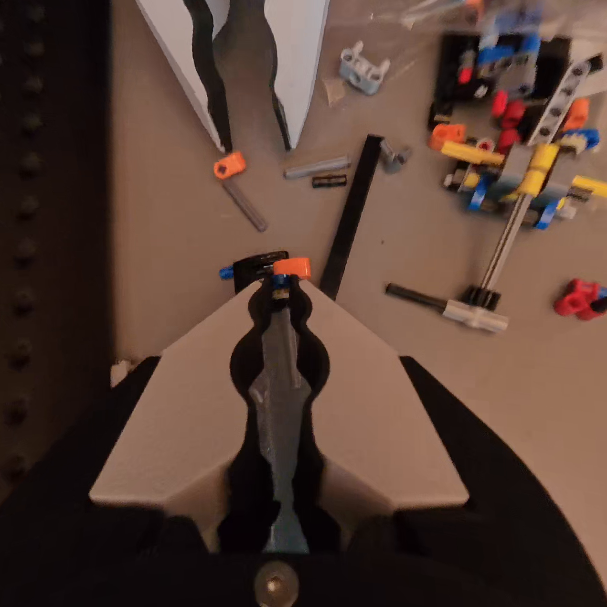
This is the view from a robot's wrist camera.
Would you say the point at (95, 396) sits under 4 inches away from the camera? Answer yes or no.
no
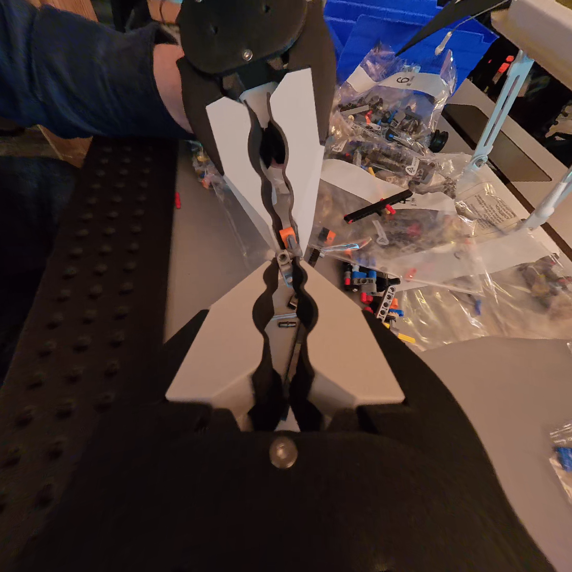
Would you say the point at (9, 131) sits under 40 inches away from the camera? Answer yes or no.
yes
